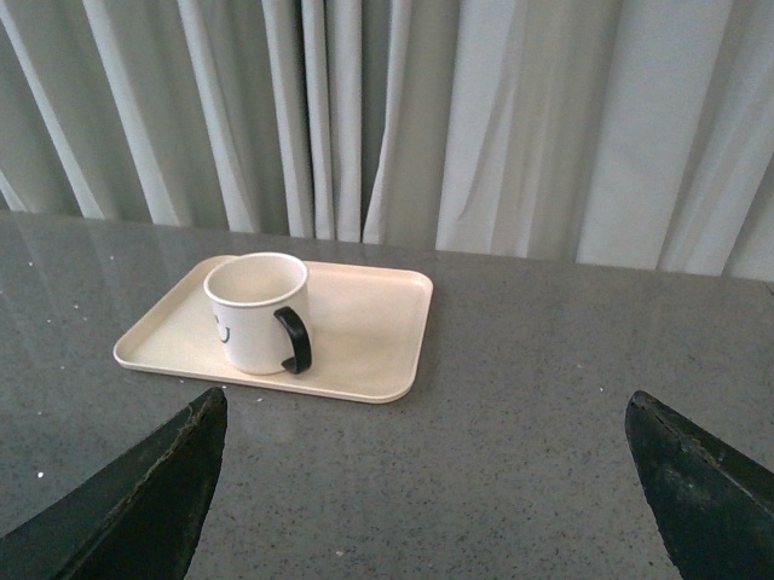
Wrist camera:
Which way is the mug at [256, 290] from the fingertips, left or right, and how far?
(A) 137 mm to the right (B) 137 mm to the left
(B)
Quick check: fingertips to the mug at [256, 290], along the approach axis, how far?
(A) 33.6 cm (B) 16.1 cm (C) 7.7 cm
(A)
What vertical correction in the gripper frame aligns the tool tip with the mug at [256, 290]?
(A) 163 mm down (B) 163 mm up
(A)
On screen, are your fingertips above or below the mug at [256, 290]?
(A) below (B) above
(A)
